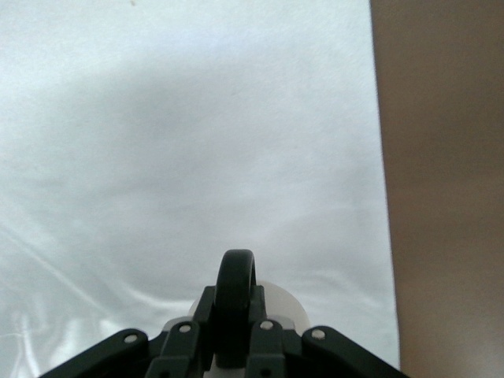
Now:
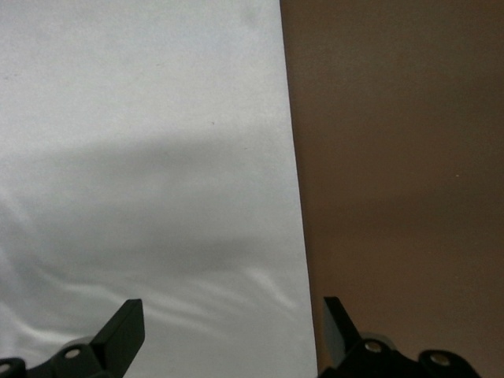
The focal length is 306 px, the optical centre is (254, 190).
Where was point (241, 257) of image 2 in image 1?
[313, 270]
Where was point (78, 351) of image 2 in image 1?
on the gripper
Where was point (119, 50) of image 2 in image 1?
[180, 84]
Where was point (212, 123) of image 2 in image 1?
[282, 151]
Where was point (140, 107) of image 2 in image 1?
[206, 140]
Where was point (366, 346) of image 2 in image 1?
on the gripper
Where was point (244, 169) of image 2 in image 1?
[316, 192]
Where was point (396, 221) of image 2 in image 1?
[471, 230]
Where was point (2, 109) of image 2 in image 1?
[69, 152]
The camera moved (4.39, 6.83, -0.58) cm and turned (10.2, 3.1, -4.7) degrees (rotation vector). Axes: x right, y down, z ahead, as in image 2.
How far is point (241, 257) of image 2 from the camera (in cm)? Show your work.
Same point in image 1: (313, 270)
Lens distortion: small
With the camera's turn undone = (313, 270) rotated by (-10.2, -3.1, 4.7) degrees = (290, 335)
Shift in y = 335 − 257 = 78 px
Pixels from centre = 335 − 190 = 145 px
Depth = (focal length × move down − pixels from centre × move ahead) / shift = (306 × 6.83 − 145 × (-0.58)) / 78 = (2089.98 − (-84.1)) / 78 = 2174.08 / 78 = 27.9 cm
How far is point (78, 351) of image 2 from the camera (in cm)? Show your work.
Same point in image 1: it moves with the camera, so can't triangulate
Depth by eye ≈ 10.3 cm
